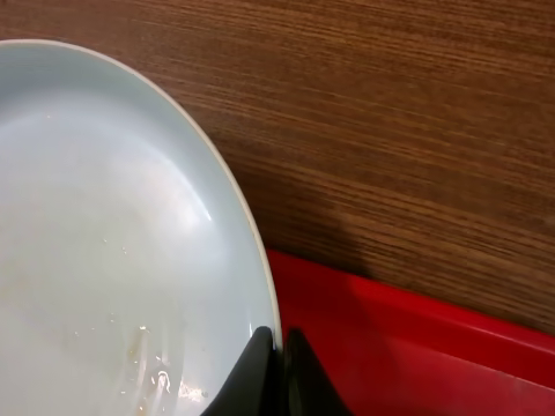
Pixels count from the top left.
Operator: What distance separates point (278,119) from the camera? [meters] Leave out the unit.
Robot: 0.149
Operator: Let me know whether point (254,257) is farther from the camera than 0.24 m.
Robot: no
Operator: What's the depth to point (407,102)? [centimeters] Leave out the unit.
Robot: 14.3
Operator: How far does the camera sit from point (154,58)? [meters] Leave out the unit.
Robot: 0.163
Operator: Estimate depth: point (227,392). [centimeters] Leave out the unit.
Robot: 6.2
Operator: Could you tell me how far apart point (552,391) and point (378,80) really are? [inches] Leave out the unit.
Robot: 4.7
